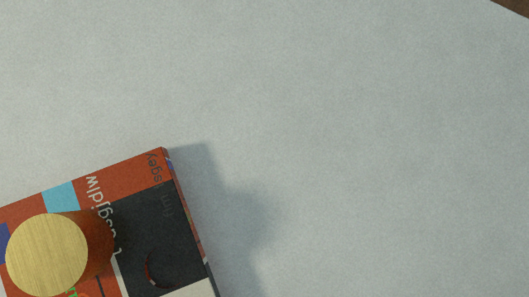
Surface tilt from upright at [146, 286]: 89 deg
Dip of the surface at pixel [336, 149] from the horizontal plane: 0 deg
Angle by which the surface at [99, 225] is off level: 90 deg
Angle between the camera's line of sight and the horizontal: 84 deg
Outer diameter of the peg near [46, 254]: 37mm
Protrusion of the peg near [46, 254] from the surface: 32mm
